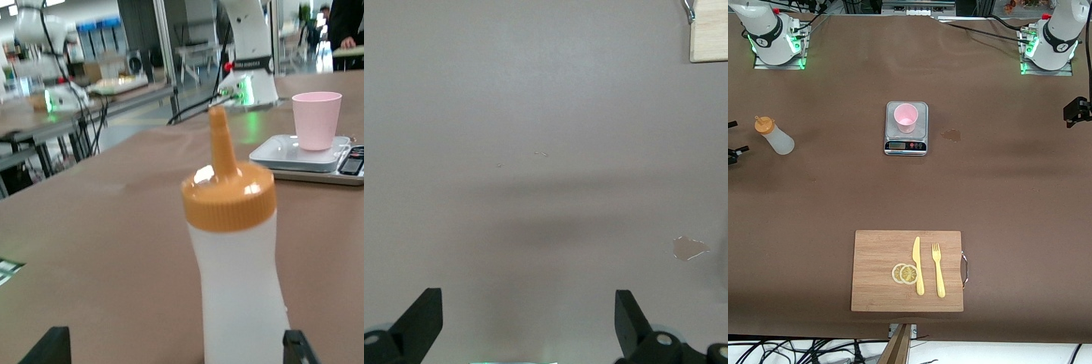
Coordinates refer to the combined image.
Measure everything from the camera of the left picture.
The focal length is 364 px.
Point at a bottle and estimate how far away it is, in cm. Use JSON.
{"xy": [233, 287], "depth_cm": 19.7}
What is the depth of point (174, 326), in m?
0.33
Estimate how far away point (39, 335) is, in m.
0.34
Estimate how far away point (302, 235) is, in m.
0.44
